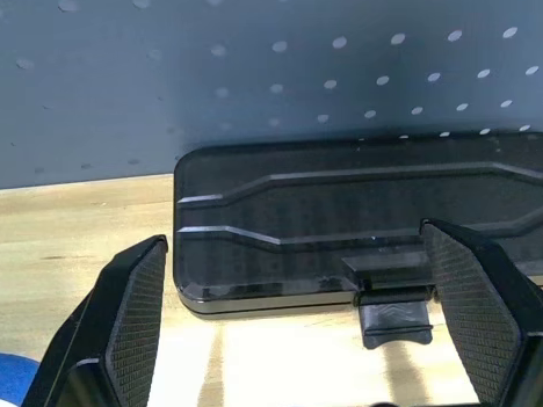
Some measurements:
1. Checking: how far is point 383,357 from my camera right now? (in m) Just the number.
0.235
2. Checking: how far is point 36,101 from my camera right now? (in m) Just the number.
0.234
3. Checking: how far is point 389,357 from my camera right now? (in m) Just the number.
0.235
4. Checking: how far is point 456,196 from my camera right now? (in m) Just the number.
0.252
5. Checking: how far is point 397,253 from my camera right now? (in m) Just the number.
0.231
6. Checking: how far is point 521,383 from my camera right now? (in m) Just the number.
0.084
